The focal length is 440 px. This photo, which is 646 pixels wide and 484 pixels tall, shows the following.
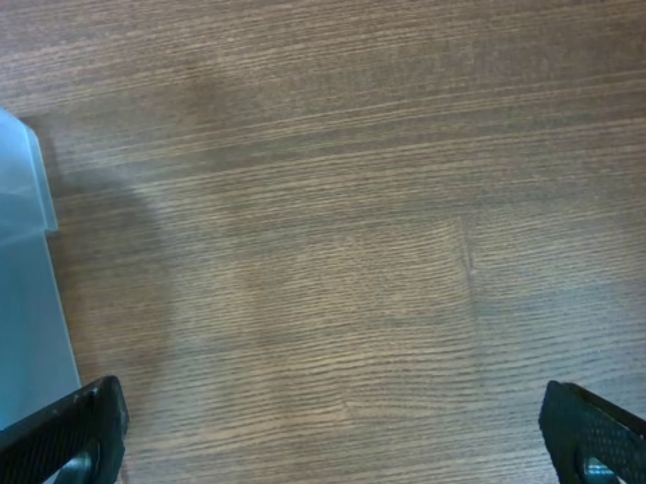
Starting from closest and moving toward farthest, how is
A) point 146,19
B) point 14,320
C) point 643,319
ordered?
point 14,320 → point 643,319 → point 146,19

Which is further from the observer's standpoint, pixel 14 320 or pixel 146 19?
pixel 146 19

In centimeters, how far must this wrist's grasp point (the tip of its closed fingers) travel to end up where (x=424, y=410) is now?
15.2

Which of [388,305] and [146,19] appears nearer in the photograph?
[388,305]

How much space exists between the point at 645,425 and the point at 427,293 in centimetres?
16.7

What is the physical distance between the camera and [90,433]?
8.3 centimetres

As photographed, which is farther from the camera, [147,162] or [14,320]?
[147,162]

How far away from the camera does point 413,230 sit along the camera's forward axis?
24.0 cm

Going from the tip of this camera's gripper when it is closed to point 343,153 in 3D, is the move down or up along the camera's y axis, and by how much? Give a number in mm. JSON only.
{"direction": "up", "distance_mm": 84}

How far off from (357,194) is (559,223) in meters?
0.11

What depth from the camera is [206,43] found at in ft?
0.86

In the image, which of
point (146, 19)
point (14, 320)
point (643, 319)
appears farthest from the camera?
point (146, 19)

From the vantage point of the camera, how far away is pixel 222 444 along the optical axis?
0.23 m

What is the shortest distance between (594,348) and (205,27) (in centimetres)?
28.7

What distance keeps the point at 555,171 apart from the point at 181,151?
0.21 meters

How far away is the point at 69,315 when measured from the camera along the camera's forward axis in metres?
0.25

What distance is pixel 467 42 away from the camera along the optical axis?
0.823 feet

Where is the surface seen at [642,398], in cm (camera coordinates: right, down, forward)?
(16.9, 8.3, 22.1)

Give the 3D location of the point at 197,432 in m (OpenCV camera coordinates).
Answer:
(-0.066, 0.101, 0.234)

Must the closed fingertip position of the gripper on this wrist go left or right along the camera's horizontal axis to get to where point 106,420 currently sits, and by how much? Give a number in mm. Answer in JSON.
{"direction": "left", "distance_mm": 47}

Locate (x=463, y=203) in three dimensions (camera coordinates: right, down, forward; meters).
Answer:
(0.079, -0.021, 0.239)

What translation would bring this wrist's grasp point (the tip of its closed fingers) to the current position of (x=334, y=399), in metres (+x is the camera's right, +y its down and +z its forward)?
(0.002, 0.049, 0.137)

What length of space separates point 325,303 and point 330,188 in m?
0.06

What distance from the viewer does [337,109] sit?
0.25 meters

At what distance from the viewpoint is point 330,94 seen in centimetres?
25.2

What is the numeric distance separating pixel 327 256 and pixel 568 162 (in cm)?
14.6

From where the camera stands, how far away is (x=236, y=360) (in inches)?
9.36
